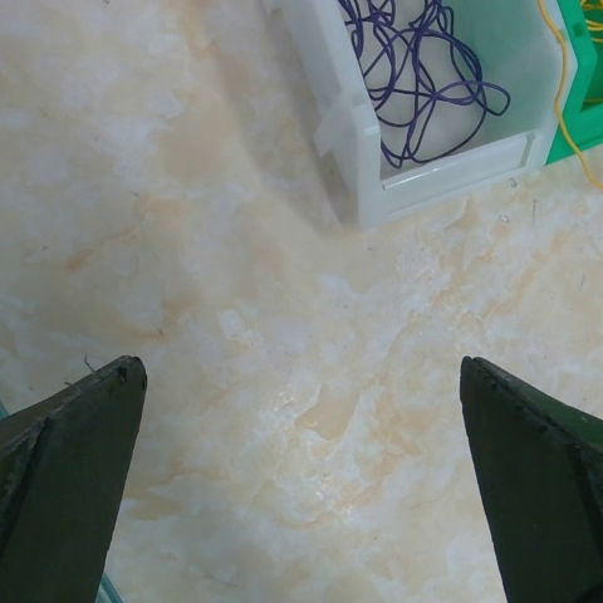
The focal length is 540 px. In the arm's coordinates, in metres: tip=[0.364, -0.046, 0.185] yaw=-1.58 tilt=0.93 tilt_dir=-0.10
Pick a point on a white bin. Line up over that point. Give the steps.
White bin: at (500, 25)
Spot straight below the gripper: (264, 350)
Offset right in the image ≈ 0.125 m
Offset up in the image ≈ 0.178 m
Image right, in the arm's axes = (cos(yaw), sin(yaw)) = (cos(-1.58), sin(-1.58)) = (-0.009, -1.000)
Image up, in the arm's axes = (-sin(yaw), cos(yaw)) = (1.000, -0.009)
Move = offset right × image right + offset up × image up = 0.125 × (-0.009, -1.000) + 0.178 × (1.000, -0.009) = (0.177, -0.127) m
New position = tip + move = (0.364, -0.046) + (0.177, -0.127) = (0.541, -0.173) m
Distance to move = √(0.177² + (-0.127)²) = 0.218 m
Lined up before the move (within 0.02 m)? 0.218 ≥ 0.02, so no
